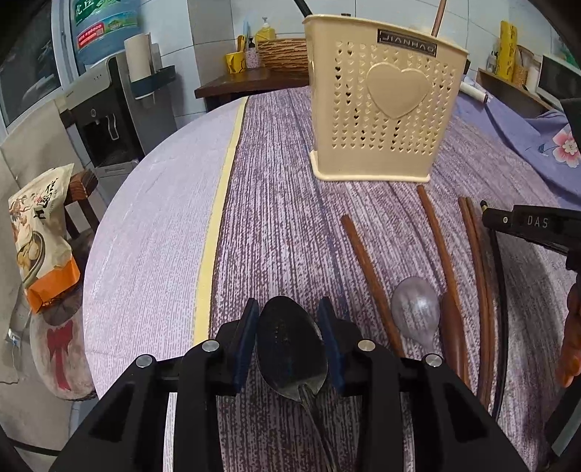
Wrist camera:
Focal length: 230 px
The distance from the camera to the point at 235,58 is 75.9cm.
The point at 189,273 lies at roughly 15.3cm from the camera.
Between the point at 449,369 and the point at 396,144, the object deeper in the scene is the point at 396,144.
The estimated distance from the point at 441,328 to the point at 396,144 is 16.0cm.
